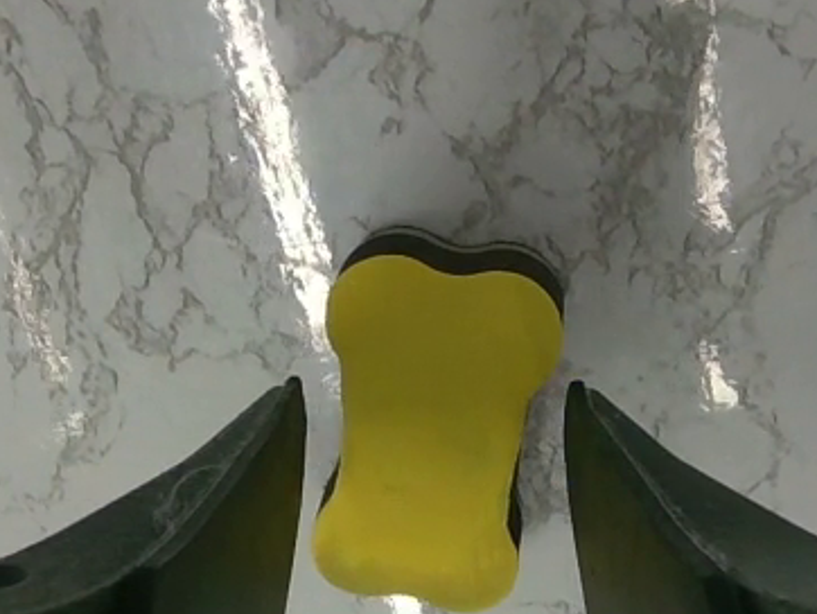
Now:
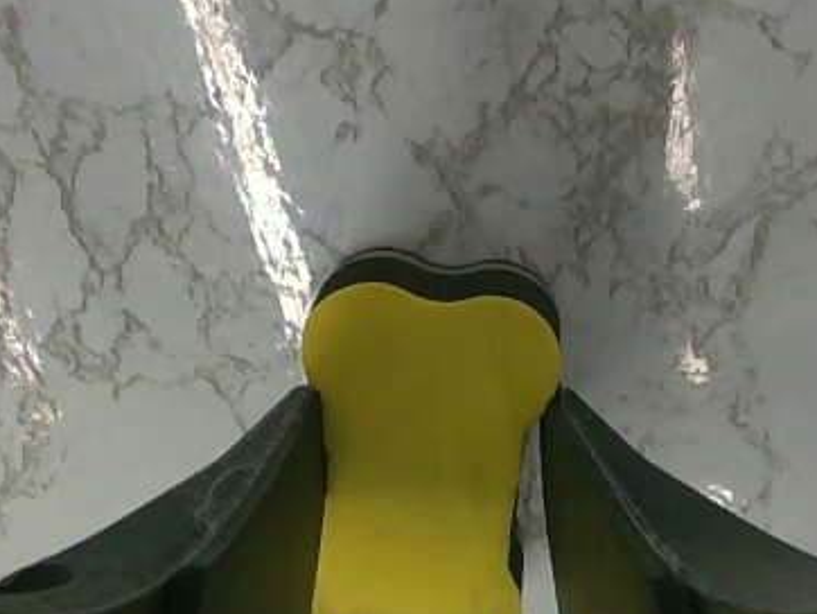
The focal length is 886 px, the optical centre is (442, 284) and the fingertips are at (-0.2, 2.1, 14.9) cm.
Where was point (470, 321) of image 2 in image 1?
[480, 294]
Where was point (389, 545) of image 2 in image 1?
[398, 500]
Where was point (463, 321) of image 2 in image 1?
[473, 294]
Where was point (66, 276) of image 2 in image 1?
[131, 255]
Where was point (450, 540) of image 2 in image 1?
[454, 499]
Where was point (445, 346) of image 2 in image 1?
[456, 316]
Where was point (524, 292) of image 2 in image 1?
[531, 269]
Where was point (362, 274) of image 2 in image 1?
[381, 248]
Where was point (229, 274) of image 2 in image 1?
[279, 255]
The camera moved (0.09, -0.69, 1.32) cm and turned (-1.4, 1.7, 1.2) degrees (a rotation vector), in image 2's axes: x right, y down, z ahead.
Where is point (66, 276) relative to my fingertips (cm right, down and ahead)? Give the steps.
In image 1: (131, 255)
Lens distortion: small
Without the rotation = (131, 255) rotated by (1.4, -1.7, -1.2) degrees = (100, 240)
Disparity in y = 240 − 276 = -36 px
Pixels from centre = 240 − 284 = -44 px
Depth = (focal length × move down − pixels from centre × move ahead) ÷ disparity = (886 × (-0.69) − (-44) × 1.32) ÷ (-36) = (-611.34 − (-58.08)) ÷ (-36) = -553.26 ÷ (-36) = 15.4 cm
Right of the camera = (x − centre x) × depth ÷ focal length = (66 − 442) × 15.4 ÷ 886 = -6.5 cm
Down from the camera = (y − centre y) × depth ÷ focal length = (276 − 284) × 15.4 ÷ 886 = -0.1 cm
Offset = (right, down, depth) − fingertips = (-6.5, -0.1, 15.4) − (-0.2, 2.1, 14.9) = (-6.3, -2.2, 0.5) cm
Would the fingertips close on that exact spot? no
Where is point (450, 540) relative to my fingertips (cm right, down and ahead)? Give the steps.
In image 1: (454, 499)
Lens distortion: small
Without the rotation = (454, 499) rotated by (1.4, -1.7, -1.2) degrees = (432, 476)
Disparity in y = 476 − 540 = -64 px
Pixels from centre = 476 − 284 = 192 px
Depth = (focal length × move down − pixels from centre × move ahead) ÷ disparity = (886 × (-0.69) − 192 × 1.32) ÷ (-64) = (-611.34 − 253.44) ÷ (-64) = -864.78 ÷ (-64) = 13.5 cm
Right of the camera = (x − centre x) × depth ÷ focal length = (450 − 442) × 13.5 ÷ 886 = 0.1 cm
Down from the camera = (y − centre y) × depth ÷ focal length = (540 − 284) × 13.5 ÷ 886 = 3.9 cm
Offset = (right, down, depth) − fingertips = (0.1, 3.9, 13.5) − (-0.2, 2.1, 14.9) = (0.3, 1.8, -1.4) cm
Would the fingertips close on that exact spot? yes
